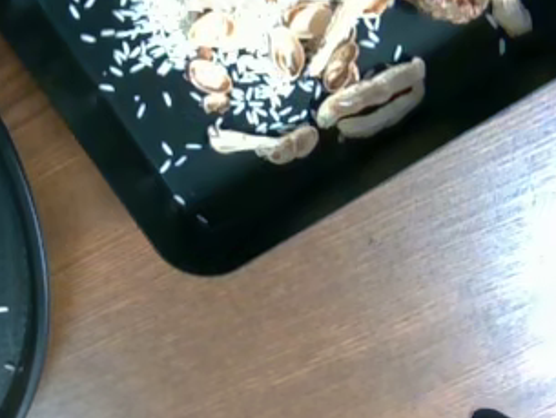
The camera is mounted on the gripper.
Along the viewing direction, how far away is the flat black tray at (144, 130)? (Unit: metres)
Roughly 0.271 metres from the viewpoint.
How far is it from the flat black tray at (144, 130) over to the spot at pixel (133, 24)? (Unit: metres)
About 0.047 metres, straight-line.
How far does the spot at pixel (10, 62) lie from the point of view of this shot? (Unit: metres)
Somewhere near 0.261 metres.
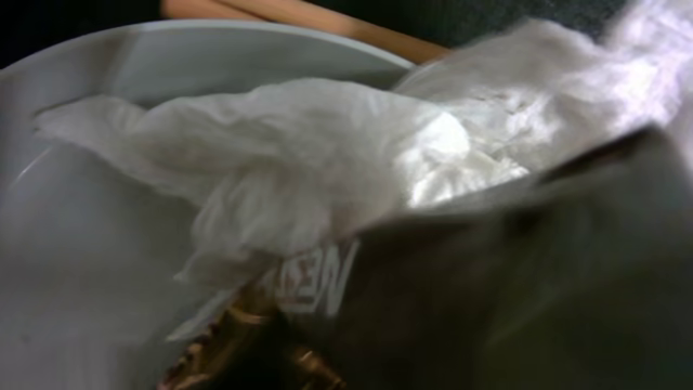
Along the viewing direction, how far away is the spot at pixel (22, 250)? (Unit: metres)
Roughly 0.095 metres from the viewpoint.
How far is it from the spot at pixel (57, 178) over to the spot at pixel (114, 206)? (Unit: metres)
About 0.015 metres, straight-line.
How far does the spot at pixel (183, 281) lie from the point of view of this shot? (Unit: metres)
Somewhere near 0.100 metres.
